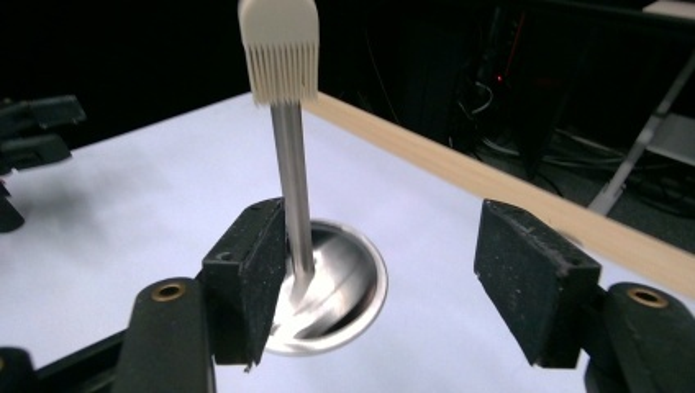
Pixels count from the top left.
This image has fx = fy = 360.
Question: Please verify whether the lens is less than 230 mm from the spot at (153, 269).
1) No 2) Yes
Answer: 1

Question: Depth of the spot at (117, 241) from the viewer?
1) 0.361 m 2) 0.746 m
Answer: 1

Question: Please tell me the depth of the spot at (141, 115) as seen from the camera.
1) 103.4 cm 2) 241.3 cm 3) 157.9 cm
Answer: 1

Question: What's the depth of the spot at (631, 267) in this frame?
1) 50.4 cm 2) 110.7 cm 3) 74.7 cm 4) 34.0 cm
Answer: 4

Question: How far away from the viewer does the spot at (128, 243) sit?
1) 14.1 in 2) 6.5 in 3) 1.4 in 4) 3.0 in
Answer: 1

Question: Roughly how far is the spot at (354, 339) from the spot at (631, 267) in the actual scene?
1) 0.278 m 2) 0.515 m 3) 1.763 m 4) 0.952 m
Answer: 1

